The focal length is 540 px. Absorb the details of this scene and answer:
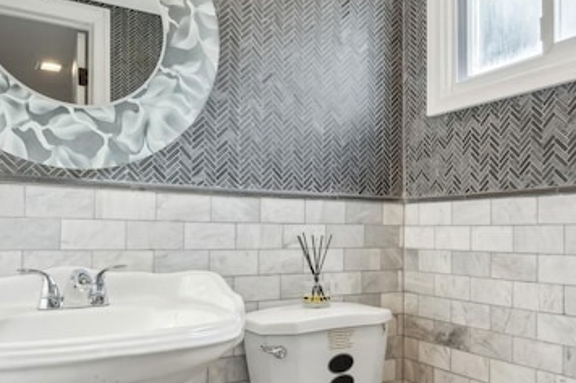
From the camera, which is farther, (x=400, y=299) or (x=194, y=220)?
(x=400, y=299)

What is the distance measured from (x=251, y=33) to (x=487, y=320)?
1210 mm

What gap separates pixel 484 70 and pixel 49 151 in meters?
1.41

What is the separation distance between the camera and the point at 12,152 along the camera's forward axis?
1.46 meters

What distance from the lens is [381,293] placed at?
2006 mm

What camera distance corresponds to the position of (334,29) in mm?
2000

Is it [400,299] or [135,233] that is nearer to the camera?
[135,233]

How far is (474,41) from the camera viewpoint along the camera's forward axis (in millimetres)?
1939

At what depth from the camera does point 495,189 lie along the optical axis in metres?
1.70

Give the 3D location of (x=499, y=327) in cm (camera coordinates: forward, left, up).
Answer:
(165, -67, -43)

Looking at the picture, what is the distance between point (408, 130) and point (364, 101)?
0.70 feet

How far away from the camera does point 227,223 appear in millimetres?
1723

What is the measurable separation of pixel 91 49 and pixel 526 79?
127 cm

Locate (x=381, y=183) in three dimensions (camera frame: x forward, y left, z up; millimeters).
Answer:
(2057, -357, 28)

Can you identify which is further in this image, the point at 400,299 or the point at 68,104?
the point at 400,299

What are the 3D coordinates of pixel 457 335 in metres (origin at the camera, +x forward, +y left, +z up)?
(1.79, -0.58, -0.50)

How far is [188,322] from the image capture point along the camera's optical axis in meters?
1.32

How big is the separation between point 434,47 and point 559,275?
946mm

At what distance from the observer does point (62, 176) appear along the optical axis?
1510 millimetres

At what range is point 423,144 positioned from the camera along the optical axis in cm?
202

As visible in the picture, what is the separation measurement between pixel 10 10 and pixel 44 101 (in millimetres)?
240
